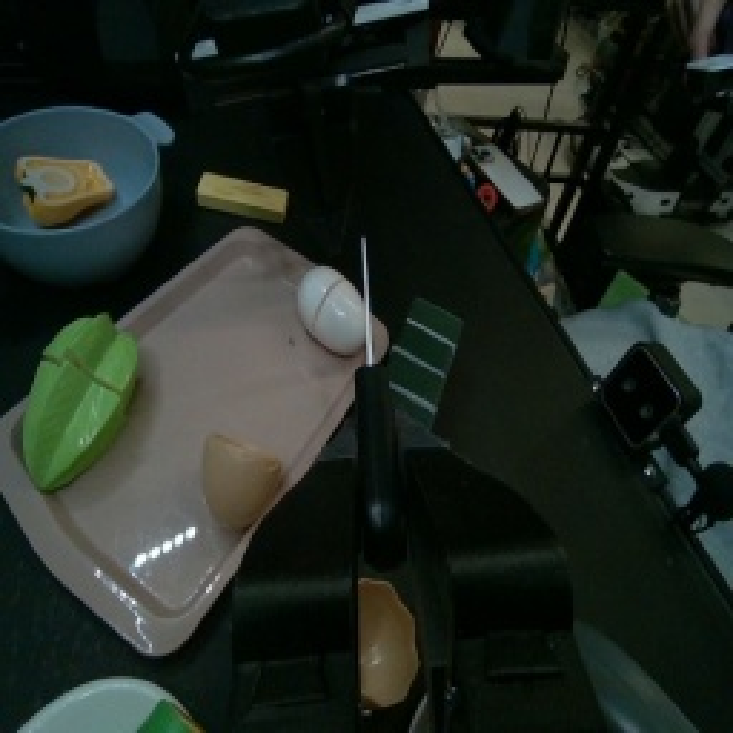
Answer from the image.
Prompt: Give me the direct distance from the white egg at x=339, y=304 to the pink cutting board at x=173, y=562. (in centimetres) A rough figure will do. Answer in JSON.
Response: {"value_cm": 17}

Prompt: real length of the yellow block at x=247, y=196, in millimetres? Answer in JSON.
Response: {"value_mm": 85}

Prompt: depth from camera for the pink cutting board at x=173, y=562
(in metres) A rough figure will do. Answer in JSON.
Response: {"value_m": 0.26}

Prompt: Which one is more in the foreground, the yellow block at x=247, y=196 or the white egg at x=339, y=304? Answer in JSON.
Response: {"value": "white egg"}

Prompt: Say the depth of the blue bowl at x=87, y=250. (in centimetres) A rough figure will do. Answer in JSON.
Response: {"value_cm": 33}

